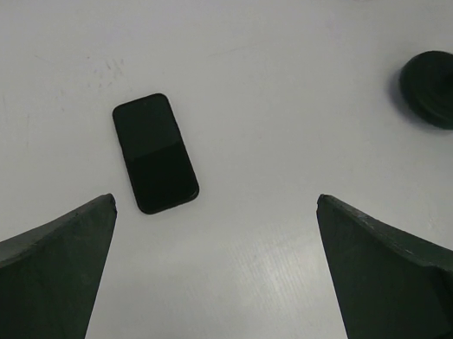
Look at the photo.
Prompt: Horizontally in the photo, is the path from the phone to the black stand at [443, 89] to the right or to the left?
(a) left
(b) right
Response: (b)

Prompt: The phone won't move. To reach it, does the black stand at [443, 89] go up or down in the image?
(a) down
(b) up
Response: (a)

